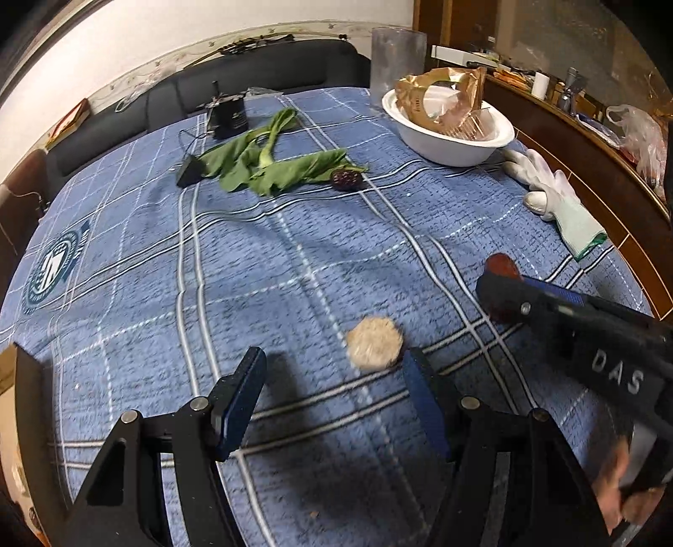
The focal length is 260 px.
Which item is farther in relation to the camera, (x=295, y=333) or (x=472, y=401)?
(x=295, y=333)

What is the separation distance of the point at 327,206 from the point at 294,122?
196mm

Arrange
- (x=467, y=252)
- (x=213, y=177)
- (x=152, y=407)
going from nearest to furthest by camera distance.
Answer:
(x=152, y=407) < (x=467, y=252) < (x=213, y=177)

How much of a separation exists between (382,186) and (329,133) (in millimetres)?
131

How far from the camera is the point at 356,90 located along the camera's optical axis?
387mm

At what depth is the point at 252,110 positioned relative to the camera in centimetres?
35.2

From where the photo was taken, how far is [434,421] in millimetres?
71

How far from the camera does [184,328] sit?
133mm

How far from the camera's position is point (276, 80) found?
0.830 metres

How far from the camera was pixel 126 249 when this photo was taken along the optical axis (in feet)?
0.582

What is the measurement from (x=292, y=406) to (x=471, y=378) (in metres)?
0.094

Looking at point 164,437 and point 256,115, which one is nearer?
point 164,437

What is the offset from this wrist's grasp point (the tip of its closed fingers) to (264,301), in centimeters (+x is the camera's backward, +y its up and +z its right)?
(-1.5, 2.4, -4.0)

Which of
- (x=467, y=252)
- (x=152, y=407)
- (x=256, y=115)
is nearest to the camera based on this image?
(x=152, y=407)

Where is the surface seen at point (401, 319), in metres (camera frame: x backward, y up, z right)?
(-0.139, -0.020, 0.037)

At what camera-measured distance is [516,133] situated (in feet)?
1.602

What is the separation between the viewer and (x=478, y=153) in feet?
0.658

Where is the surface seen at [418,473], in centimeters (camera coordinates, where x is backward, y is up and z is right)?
(-9.2, -8.9, 3.9)

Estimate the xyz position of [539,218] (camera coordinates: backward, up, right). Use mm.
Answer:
(-177, 59, 188)

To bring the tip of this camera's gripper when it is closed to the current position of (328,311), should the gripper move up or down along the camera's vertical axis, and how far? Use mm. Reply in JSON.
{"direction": "up", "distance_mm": 19}

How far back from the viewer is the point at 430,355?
0.127m

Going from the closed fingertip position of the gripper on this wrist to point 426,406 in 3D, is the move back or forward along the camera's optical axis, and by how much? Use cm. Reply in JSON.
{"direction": "back", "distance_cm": 5.0}

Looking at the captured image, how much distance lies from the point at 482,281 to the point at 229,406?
13.4cm

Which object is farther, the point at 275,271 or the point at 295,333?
the point at 275,271

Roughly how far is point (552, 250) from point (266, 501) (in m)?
0.256

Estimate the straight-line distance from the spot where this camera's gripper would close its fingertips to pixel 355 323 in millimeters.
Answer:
19

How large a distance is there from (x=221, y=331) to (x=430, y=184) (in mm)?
198
